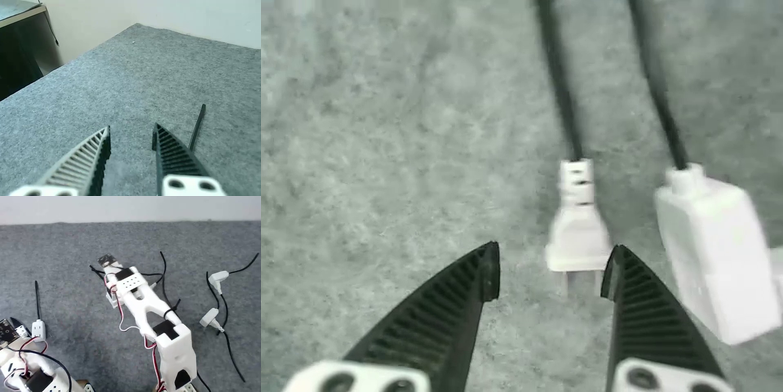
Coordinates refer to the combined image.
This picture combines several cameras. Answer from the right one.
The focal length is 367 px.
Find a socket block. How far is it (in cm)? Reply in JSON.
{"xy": [717, 261], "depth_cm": 11.0}
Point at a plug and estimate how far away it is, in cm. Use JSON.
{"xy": [578, 237], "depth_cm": 13.4}
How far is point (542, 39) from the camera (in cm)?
12.0
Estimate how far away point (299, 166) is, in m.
0.132
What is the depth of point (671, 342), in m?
0.083
